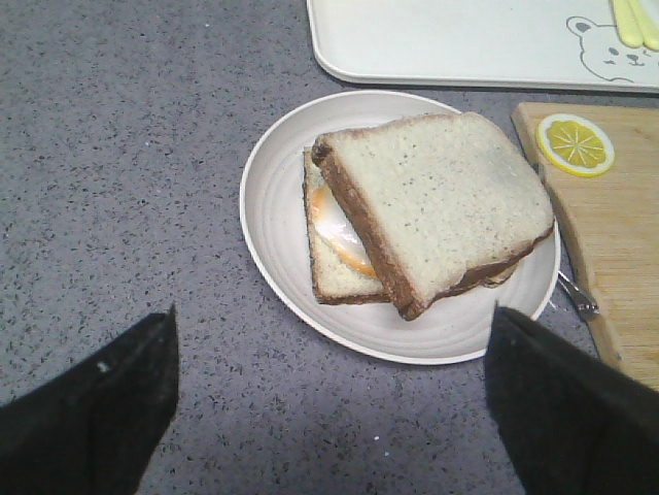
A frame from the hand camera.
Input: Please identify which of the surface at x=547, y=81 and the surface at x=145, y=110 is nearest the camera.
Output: The surface at x=145, y=110
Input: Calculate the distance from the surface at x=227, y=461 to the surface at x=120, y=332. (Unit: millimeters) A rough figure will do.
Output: About 87 millimetres
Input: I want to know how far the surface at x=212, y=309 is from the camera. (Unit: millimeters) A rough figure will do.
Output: About 282 millimetres
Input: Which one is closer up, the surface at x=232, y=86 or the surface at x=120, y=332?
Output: The surface at x=120, y=332
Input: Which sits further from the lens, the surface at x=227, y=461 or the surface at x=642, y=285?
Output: The surface at x=642, y=285
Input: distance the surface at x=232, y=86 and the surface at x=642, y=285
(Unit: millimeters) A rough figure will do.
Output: About 309 millimetres
